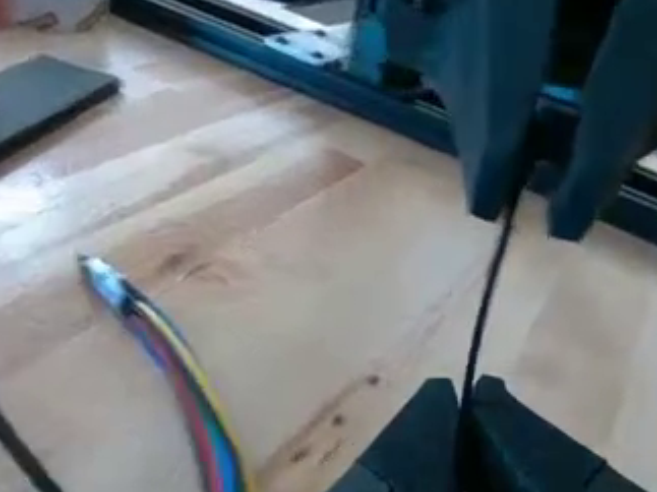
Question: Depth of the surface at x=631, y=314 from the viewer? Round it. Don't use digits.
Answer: Thirty-two centimetres.

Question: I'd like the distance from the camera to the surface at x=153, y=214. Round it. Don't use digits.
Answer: Thirty-one centimetres.

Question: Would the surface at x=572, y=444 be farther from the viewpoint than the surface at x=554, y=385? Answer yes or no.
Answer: No.

